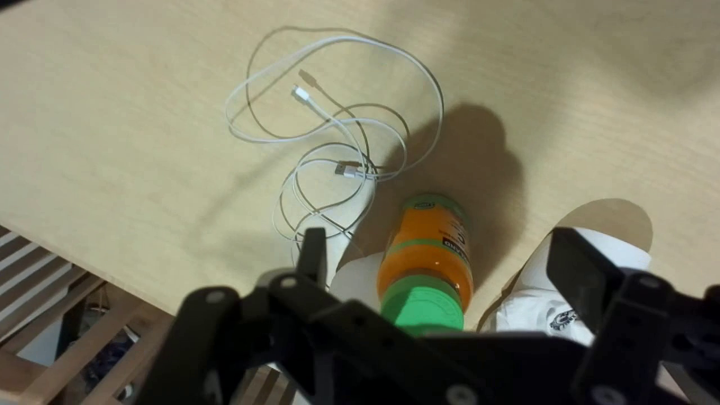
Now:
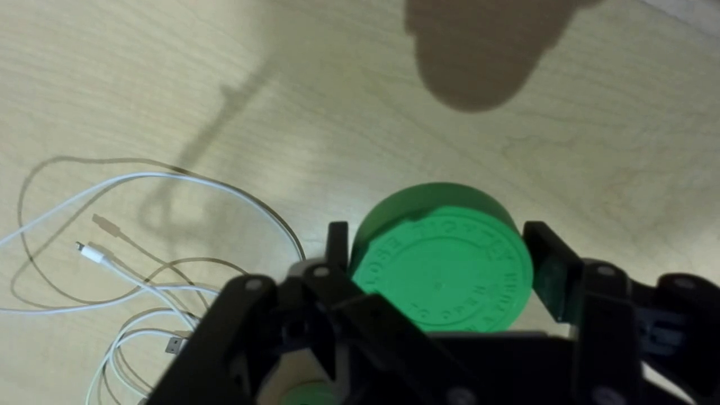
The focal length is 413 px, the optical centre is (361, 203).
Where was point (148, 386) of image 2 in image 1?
[313, 208]
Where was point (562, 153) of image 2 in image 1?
[635, 26]
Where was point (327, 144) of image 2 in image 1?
[473, 18]
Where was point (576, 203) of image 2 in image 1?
[641, 64]
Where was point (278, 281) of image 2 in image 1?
[420, 123]
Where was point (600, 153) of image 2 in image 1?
[661, 27]
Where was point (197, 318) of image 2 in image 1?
[357, 151]
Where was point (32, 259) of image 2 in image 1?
[250, 103]
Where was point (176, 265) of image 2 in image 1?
[350, 109]
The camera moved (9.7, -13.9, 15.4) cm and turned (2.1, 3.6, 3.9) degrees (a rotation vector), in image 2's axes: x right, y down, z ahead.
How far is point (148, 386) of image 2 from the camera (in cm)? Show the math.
Match in image 1: (313, 208)
Lens distortion: small
Without the rotation = (313, 208) rotated by (-2.1, -3.6, -3.9) degrees = (287, 227)
Shift in y = 227 - 386 = -159 px
Pixels from centre = 227 - 203 = 24 px
Depth = (focal length × move down - pixels from centre × move ahead) / shift = (413 × (-13.9) - 24 × 15.4) / (-159) = (-5740.7 - 369.6) / (-159) = -6110.3 / (-159) = 38.4 cm
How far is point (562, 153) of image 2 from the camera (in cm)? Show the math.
Match in image 1: (635, 26)
Lens distortion: small
Without the rotation = (635, 26) rotated by (-2.1, -3.6, -3.9) degrees = (584, 33)
Shift in y = 33 - 153 = -120 px
Pixels from centre = 33 - 203 = -170 px
Depth = (focal length × move down - pixels from centre × move ahead) / shift = (413 × (-13.9) - (-170) × 15.4) / (-120) = (-5740.7 - (-2618)) / (-120) = -3122.7 / (-120) = 26.0 cm
